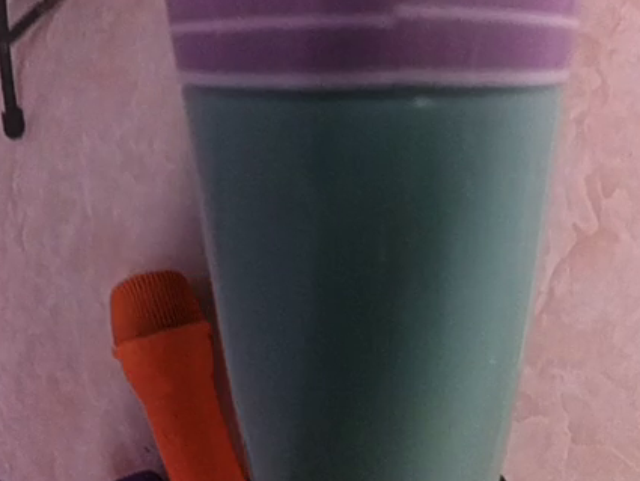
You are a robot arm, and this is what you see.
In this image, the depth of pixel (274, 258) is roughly 4.8 cm.
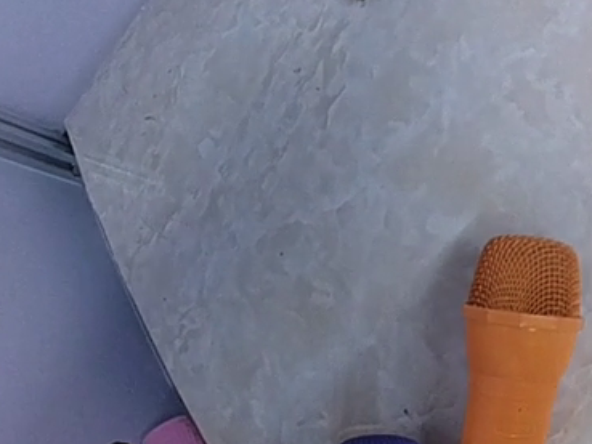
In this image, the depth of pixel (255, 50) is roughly 37.4 cm.
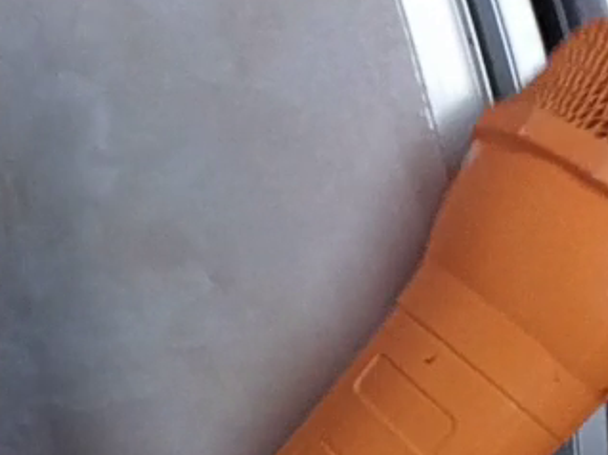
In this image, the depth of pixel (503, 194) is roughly 9.2 cm.
